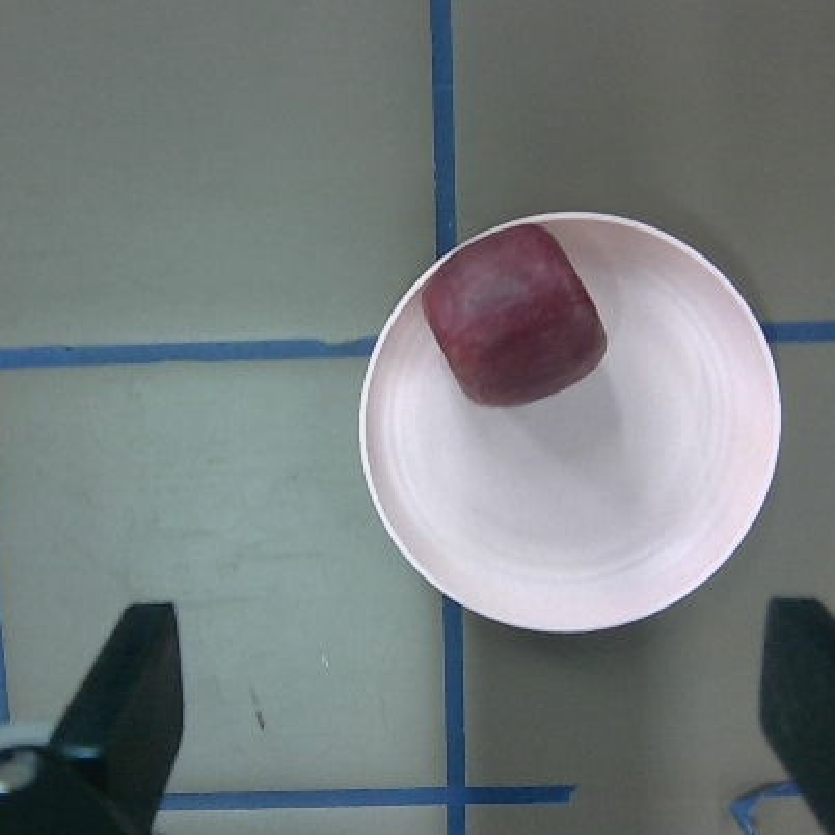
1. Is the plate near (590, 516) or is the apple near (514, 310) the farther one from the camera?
The plate
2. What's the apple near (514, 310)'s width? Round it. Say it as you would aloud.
Six centimetres
